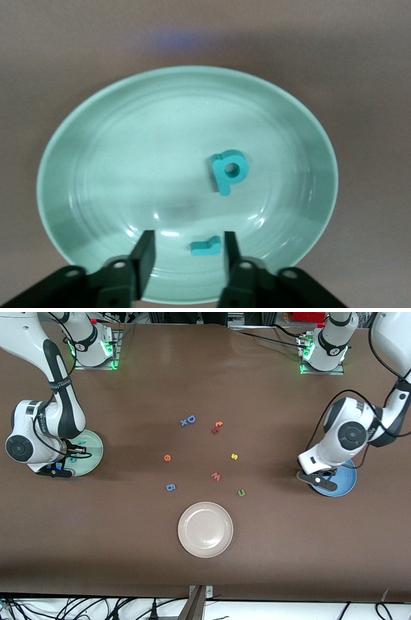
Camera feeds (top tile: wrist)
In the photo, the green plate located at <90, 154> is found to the left of the gripper.
